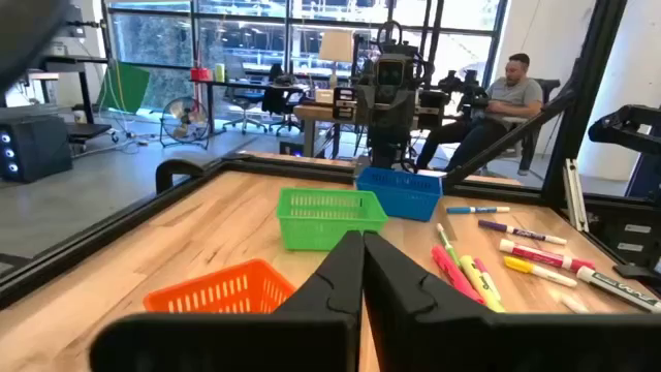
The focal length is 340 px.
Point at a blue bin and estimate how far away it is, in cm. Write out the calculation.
Location: (409, 192)
Edge pixels: (357, 187), (437, 200)
Size in pixels = √((437 - 357)² + (200 - 187)²) = 81 px
Physical size ≈ 13.8 cm
Distance from the camera = focal length × physical size / size in pixels = 340 × 13.8 / 81 = 57.9 cm
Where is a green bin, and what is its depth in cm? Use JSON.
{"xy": [345, 210], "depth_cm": 55.3}
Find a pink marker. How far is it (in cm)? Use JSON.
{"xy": [556, 259], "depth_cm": 47.1}
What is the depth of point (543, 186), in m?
0.705
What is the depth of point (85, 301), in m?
0.346
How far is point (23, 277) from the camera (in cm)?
35.1
